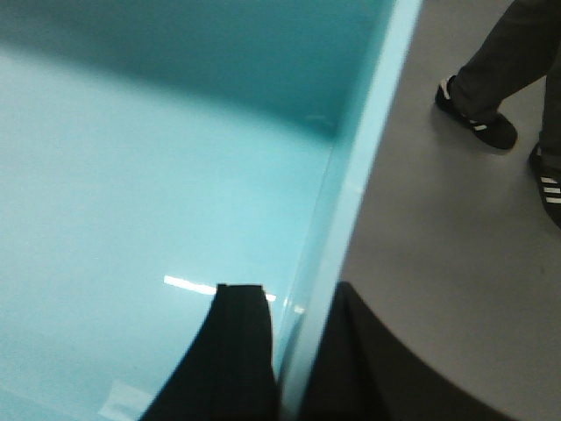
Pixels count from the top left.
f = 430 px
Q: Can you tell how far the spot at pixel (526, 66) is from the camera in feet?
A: 3.6 feet
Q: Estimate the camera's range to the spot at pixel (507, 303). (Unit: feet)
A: 3.9 feet
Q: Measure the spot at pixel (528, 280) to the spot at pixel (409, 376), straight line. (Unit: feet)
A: 4.4 feet
